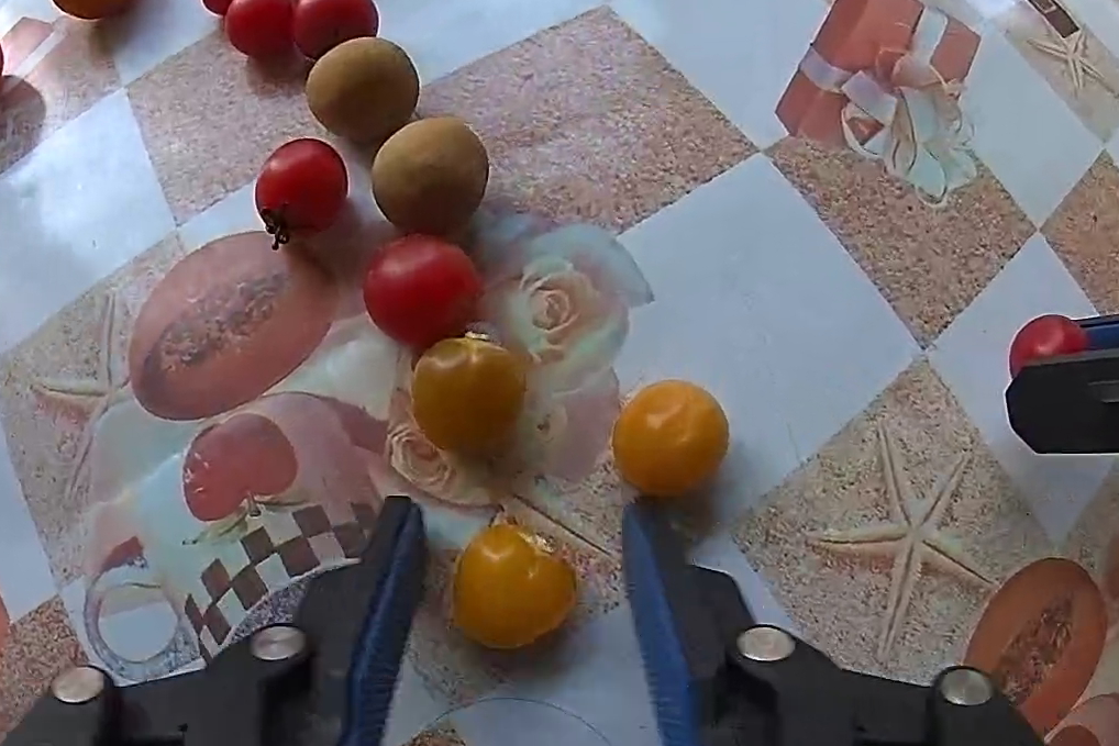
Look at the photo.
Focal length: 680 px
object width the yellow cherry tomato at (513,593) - 0.02 metres
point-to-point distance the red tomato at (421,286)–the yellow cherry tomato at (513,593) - 0.06 metres
